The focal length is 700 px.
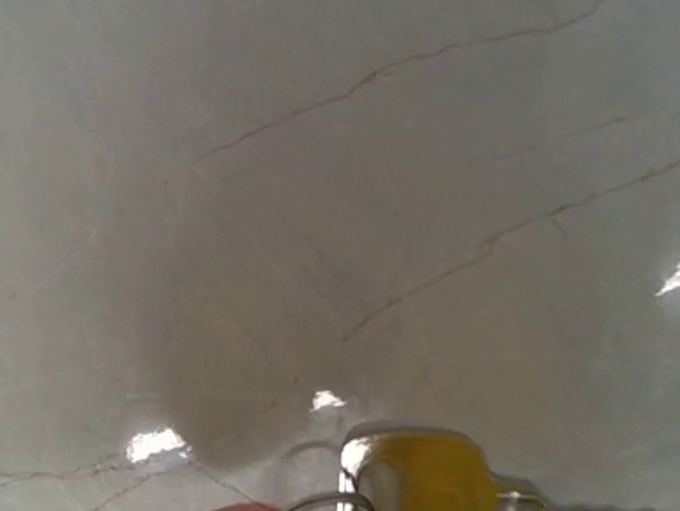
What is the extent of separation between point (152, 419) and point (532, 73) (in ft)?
0.22

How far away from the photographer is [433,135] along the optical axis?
81 mm

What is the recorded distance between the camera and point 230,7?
78 millimetres

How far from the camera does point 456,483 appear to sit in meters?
0.10

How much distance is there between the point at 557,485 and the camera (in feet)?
0.31

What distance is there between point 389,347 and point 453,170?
0.078ft

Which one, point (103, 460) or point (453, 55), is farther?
point (103, 460)

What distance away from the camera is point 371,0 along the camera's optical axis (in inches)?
3.02

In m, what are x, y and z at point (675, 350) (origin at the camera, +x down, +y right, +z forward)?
(0.012, 0.040, 0.087)

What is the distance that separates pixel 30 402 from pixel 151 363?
0.070 feet

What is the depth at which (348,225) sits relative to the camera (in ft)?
0.28

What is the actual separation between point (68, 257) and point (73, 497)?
41mm

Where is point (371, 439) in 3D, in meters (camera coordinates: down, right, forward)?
(0.025, 0.004, 0.095)

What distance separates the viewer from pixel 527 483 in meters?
0.10

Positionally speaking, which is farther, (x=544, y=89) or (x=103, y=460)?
(x=103, y=460)

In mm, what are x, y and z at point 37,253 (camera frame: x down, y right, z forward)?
(0, -41, 90)

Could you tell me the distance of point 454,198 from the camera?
8.3 cm

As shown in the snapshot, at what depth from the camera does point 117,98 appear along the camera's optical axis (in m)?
0.08

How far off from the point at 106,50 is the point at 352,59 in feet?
0.09

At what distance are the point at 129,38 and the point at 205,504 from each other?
67mm
